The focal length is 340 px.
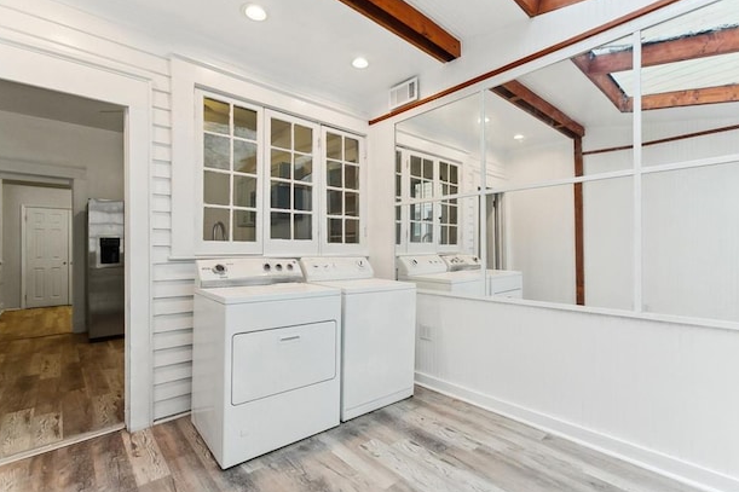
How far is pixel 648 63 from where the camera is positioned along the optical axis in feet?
6.08

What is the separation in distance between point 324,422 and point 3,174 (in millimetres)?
4715

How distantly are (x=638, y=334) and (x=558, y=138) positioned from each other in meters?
1.27

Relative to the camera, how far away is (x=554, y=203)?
7.51ft

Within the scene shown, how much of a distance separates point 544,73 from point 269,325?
2411 mm

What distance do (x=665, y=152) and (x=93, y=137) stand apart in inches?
234

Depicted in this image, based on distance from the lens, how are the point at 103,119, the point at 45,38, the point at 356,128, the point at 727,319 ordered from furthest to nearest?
the point at 103,119 → the point at 356,128 → the point at 45,38 → the point at 727,319

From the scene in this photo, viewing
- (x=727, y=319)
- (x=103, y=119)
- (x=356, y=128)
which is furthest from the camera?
(x=103, y=119)

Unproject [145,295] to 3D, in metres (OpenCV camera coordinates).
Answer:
(-1.48, 0.33, 2.27)

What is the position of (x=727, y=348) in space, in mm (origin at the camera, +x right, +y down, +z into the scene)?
(1701, 488, 1637)

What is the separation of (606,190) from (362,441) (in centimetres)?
212

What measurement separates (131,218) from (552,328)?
9.25 ft

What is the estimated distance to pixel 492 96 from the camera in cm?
257

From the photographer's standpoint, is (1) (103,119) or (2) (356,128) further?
(1) (103,119)

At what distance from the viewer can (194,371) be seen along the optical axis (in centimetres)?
230

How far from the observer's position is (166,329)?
2.36 metres

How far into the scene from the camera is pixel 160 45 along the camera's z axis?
91.8 inches

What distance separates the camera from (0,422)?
2271 millimetres

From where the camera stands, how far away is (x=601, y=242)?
208cm

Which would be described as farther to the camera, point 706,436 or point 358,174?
point 358,174

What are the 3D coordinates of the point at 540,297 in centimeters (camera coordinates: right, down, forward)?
(114, 35, 230)

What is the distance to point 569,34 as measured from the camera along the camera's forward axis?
84.1 inches

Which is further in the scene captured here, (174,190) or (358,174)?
(358,174)
